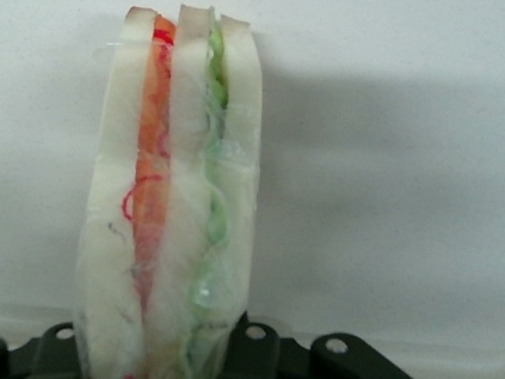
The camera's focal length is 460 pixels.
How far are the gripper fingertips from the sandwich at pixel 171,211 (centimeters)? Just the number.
5.6
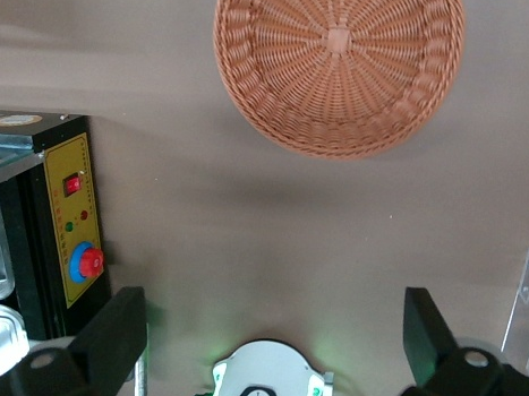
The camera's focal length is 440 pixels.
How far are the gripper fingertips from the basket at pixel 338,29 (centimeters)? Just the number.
44.0
